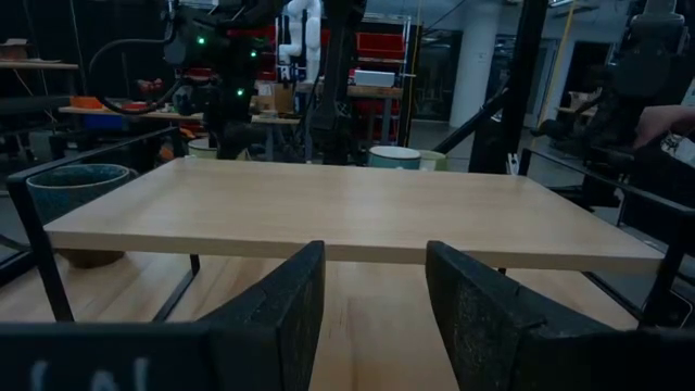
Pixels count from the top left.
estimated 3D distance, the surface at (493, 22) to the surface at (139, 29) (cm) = 351
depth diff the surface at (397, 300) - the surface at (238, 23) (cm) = -6
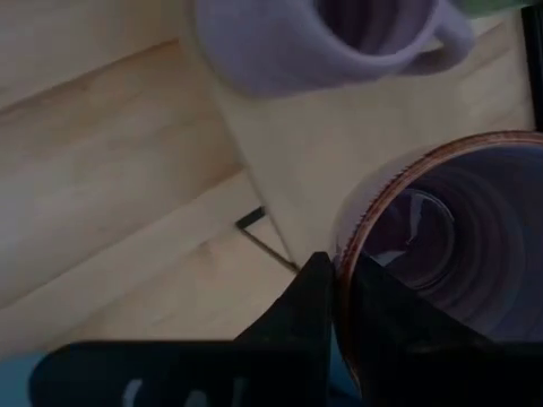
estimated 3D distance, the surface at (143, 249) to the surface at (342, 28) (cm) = 27
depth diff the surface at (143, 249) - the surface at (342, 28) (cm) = 16
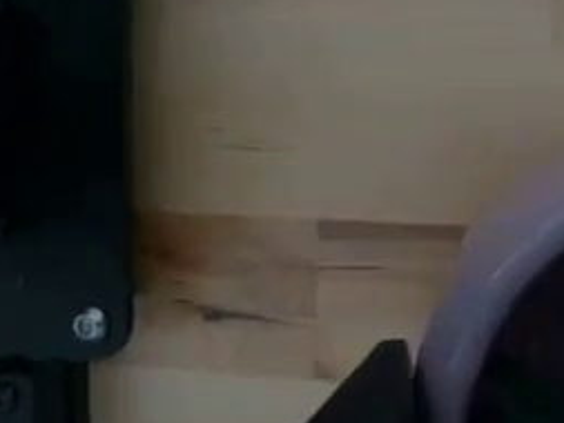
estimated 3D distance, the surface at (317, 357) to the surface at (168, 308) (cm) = 5
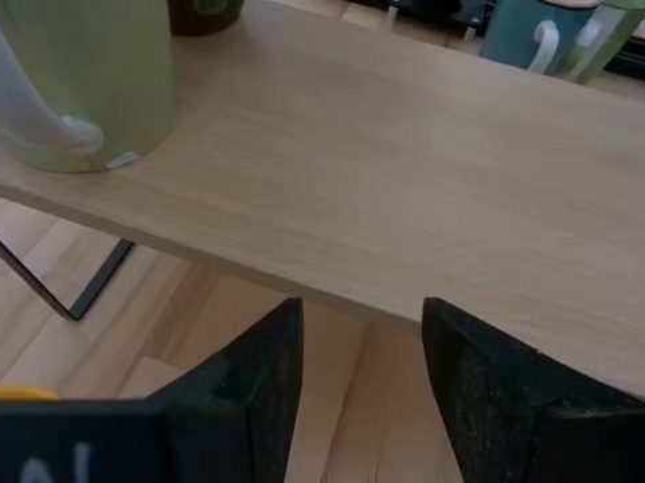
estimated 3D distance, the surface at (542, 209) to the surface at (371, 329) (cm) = 15
